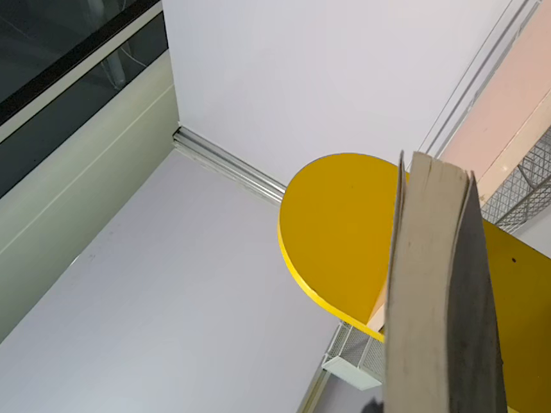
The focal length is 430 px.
1. What's the 3D distance the spot at <308, 312> to the spot at <224, 274>, in metres?
The actual distance between the spot at <308, 312> and the spot at <224, 274> is close to 0.201 metres.
2. is the spot at <548, 81> further away than 0.08 metres from cam
True or false?
True.
3. What distance separates the spot at <317, 410> from the spot at <194, 83>, in metres?
The distance of the spot at <317, 410> from the spot at <194, 83> is about 0.689 metres.
4. What's the depth of the spot at <194, 185> in this frame, in metres?
Looking through the camera, the spot at <194, 185> is about 1.129 metres away.
5. Is the separation between the spot at <525, 364> and the camera under 0.9 metres? True or false?
True.
